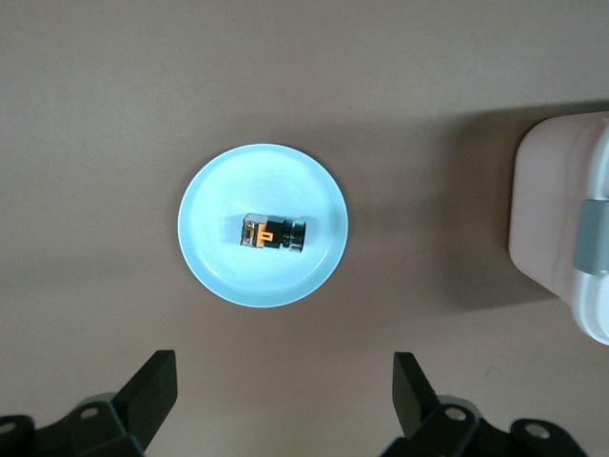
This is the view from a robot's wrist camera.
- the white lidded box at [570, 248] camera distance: 0.347 m
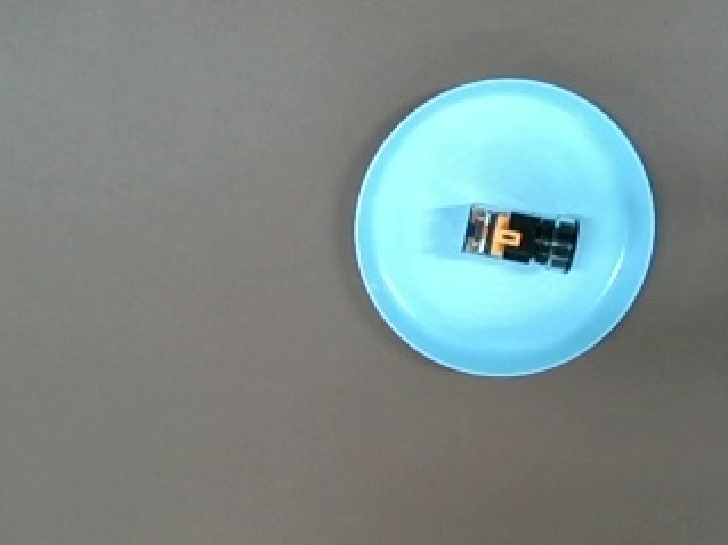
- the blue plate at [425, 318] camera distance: 0.574 m
